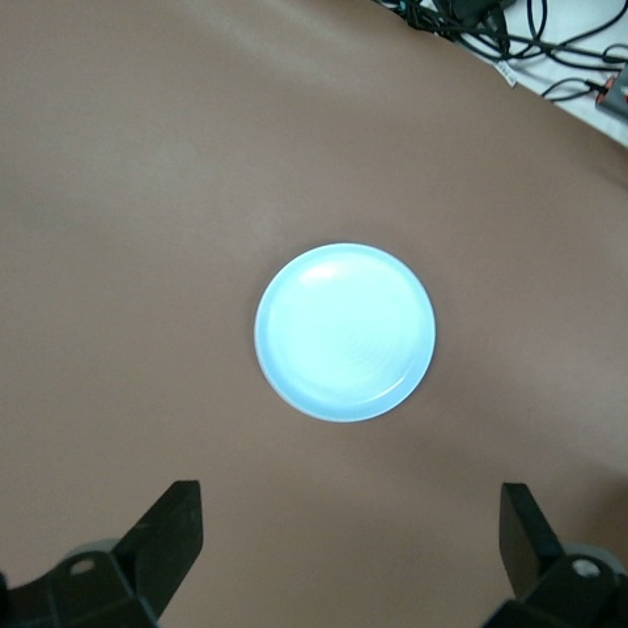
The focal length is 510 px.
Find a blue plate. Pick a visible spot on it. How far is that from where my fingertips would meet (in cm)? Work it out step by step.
Where the fingertips would meet: at (350, 511), depth ≈ 16.4 cm
Blue plate: at (347, 330), depth ≈ 53.8 cm
Ahead = object depth - fingertip depth = 53.8 - 16.4 = 37.4 cm
Right of the fingertips ≈ -2.7 cm
Down from the fingertips ≈ -5.1 cm
Distance = √(ahead² + right² + down²) = √(37.4² + (-2.7)² + (-5.1)²) = 37.8 cm
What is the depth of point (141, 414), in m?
0.538
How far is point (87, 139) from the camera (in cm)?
51.8
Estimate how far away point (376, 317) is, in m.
0.538
